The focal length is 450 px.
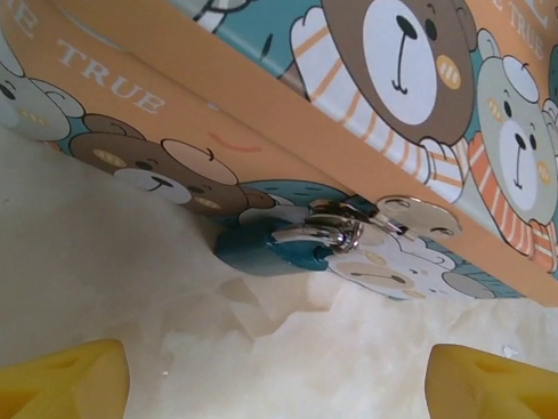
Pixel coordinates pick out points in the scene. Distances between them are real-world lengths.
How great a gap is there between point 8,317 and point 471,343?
0.199 metres

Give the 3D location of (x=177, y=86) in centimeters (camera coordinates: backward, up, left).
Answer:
(-7.1, 2.0, 1.6)

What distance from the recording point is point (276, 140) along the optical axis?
0.078 m

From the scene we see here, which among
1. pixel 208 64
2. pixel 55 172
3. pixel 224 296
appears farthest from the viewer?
pixel 224 296

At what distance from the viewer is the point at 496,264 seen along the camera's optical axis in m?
0.112

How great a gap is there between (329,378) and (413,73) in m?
0.111

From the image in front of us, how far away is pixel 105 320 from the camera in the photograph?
0.113 m

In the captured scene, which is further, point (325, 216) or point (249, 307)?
point (249, 307)

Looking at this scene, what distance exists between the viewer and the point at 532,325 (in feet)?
0.861

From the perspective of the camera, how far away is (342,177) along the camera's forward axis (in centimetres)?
8.5

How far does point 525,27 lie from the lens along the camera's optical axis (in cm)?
12.9

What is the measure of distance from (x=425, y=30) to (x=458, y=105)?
0.056ft

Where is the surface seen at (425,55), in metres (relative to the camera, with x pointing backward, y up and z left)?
(-0.090, 0.031, -0.029)

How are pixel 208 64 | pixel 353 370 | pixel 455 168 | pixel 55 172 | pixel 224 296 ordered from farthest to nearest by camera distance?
pixel 353 370
pixel 224 296
pixel 55 172
pixel 455 168
pixel 208 64

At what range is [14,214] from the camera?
0.104 meters

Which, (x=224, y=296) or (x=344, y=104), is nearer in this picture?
(x=344, y=104)

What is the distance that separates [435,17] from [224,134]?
0.053m

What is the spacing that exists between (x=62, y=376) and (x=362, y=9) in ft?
0.265

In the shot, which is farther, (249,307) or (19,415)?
(249,307)

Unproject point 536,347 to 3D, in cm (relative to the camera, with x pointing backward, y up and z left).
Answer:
(-26.2, -8.0, -15.0)

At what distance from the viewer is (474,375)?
76mm

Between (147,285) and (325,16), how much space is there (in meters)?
0.084

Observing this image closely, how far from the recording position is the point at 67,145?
107 millimetres
